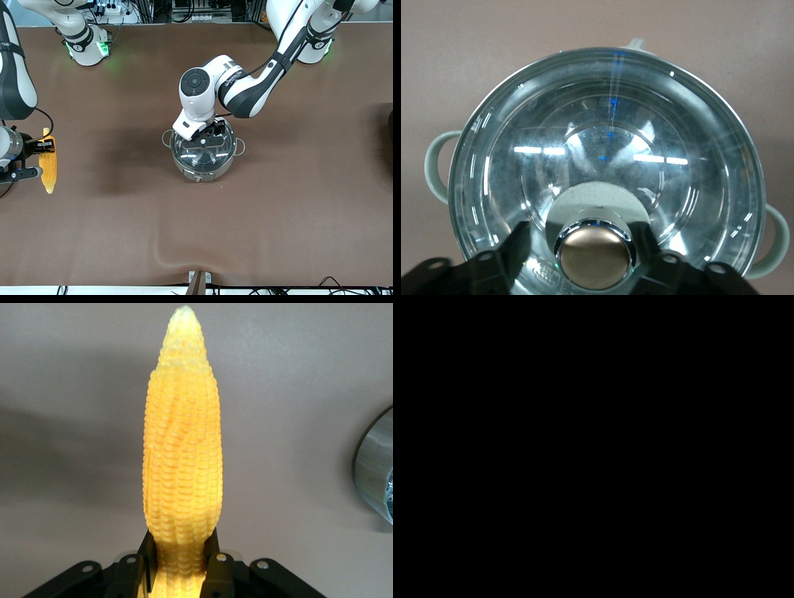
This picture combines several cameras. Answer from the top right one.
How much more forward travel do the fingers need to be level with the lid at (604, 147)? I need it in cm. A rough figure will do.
3 cm
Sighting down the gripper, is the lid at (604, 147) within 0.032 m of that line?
nope
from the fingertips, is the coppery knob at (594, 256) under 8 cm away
yep
